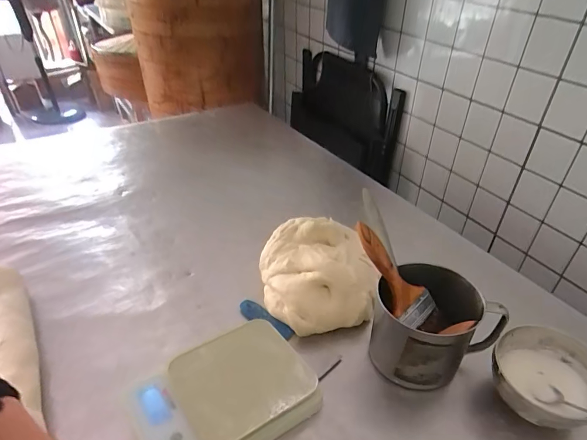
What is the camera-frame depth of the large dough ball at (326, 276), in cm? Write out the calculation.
Opposite edges: (260, 276), (379, 276)
Real size parallel to the image plane ≈ 18.0 cm
Size in pixels = 379 − 260 = 119 px
Focal length ≈ 390 px
Distance from the camera = focal length × real size / size in pixels = 390 × 18.0 / 119 = 59.0 cm
